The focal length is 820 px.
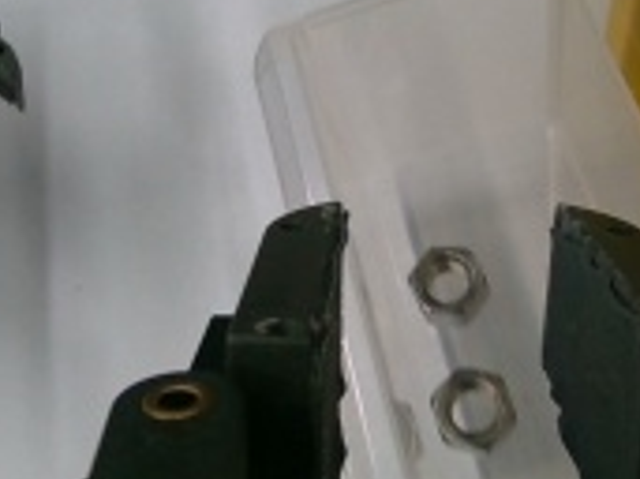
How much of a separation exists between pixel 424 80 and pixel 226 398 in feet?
0.561

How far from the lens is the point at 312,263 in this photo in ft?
0.290

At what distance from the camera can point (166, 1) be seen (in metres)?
0.347

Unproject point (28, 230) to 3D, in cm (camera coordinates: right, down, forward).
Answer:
(-11.0, -0.4, 31.4)

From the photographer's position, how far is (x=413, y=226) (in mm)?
283

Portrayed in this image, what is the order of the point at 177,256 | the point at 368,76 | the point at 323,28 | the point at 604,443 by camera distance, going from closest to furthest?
1. the point at 604,443
2. the point at 323,28
3. the point at 368,76
4. the point at 177,256

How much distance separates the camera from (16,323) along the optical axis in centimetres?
29.8

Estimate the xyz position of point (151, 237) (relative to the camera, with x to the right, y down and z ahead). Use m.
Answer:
(-0.061, -0.001, 0.302)

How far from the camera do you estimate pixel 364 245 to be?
28.4cm

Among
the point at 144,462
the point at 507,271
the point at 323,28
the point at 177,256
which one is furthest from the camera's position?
the point at 177,256

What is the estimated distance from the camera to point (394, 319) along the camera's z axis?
0.271m

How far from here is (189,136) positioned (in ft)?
1.040

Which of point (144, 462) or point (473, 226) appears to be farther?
point (473, 226)

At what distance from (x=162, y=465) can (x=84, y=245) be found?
256mm

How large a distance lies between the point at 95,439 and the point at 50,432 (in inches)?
0.65

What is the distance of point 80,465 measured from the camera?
0.272 metres

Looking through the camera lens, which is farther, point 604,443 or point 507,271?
point 507,271

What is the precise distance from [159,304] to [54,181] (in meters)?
0.071

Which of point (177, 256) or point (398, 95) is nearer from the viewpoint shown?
point (398, 95)

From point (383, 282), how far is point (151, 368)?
8.4 cm

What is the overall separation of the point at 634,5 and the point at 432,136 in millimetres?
69

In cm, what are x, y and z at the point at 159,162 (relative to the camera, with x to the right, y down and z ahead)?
(-6.1, -3.0, 31.5)

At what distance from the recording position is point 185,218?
0.303 metres
